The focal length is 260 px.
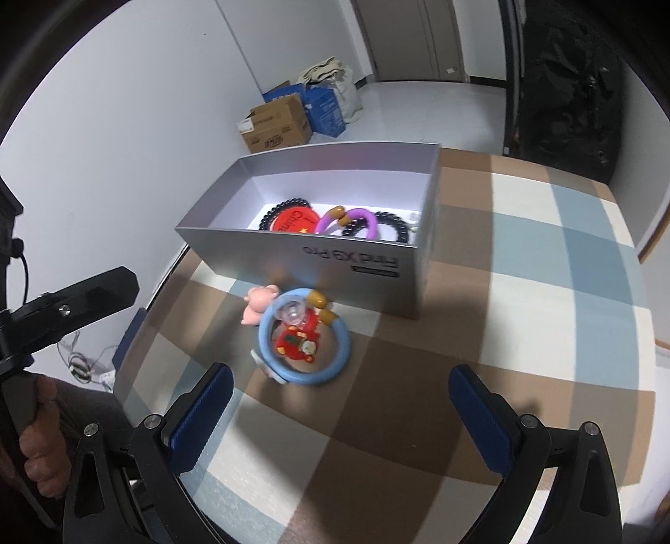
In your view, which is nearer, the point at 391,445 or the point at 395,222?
the point at 391,445

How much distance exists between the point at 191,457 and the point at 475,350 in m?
0.141

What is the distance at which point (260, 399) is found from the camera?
0.472ft

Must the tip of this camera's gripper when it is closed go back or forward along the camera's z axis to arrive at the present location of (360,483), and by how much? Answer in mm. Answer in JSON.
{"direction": "back", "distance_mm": 26}

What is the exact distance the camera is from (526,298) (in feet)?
0.430

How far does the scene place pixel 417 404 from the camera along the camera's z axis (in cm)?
12.0

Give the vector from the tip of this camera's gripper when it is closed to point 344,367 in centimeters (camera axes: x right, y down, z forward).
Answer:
(0.0, 0.7, 1.4)

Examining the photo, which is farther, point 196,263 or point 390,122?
point 390,122

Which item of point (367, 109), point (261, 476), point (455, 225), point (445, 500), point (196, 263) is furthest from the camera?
point (367, 109)

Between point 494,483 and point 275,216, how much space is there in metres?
0.264

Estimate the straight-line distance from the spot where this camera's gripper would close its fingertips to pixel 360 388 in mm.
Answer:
20

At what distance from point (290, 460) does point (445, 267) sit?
152mm

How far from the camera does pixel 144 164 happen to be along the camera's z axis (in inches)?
25.51

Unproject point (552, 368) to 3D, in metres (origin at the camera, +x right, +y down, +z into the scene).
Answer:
(0.118, 0.043, 0.104)

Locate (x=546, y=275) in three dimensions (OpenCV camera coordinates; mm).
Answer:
(137, -10, 133)

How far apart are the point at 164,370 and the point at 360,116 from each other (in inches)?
65.56

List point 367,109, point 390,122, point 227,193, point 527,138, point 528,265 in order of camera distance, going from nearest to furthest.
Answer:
point 528,265, point 227,193, point 527,138, point 390,122, point 367,109

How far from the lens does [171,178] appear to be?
2.524 ft

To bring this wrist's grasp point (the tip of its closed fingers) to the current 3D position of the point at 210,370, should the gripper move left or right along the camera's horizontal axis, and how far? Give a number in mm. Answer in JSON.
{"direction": "left", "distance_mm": 55}

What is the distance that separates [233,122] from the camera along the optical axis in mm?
919

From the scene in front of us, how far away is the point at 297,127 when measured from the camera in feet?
2.943

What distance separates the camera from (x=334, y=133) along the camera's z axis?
1.193 m

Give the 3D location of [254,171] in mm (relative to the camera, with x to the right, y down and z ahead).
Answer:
(-84, -115, 220)

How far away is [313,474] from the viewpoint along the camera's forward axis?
11.1 cm

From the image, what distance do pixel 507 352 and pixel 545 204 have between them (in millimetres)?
146

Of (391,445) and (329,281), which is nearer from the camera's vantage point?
(391,445)

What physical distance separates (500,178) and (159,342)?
0.355 metres
